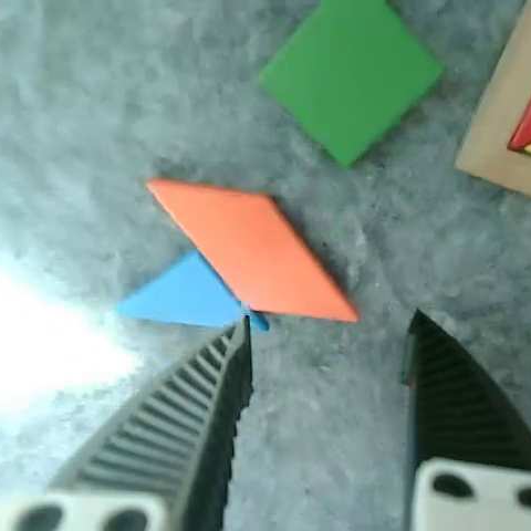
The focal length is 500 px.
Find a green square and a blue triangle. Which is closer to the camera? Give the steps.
Green square: pixel (350, 72), depth ≈ 11.8 cm
Blue triangle: pixel (187, 295), depth ≈ 14.3 cm
Depths: 11.8 < 14.3
Closer to the camera: green square
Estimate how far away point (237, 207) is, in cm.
12.9
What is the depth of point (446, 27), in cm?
12.2
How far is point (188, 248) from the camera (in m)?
0.144
